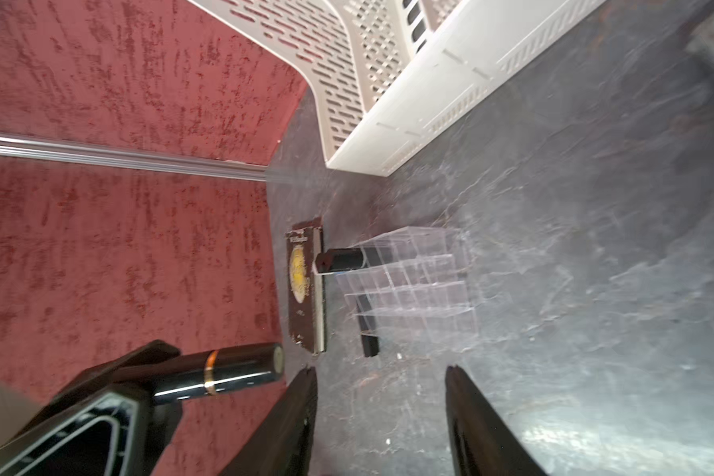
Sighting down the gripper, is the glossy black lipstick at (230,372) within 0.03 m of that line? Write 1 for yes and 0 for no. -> 0
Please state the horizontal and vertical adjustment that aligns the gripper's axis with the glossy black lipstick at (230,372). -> left: 0.071 m; down: 0.027 m
